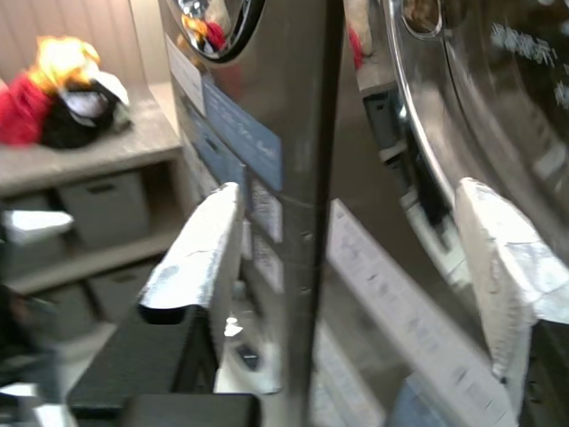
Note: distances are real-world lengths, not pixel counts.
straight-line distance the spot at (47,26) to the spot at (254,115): 109.3 centimetres
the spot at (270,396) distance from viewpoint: 107.1 centimetres
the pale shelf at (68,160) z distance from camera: 121.2 centimetres
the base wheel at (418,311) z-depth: Not in frame
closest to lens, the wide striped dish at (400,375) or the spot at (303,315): Wide striped dish not visible
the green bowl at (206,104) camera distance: Not in view
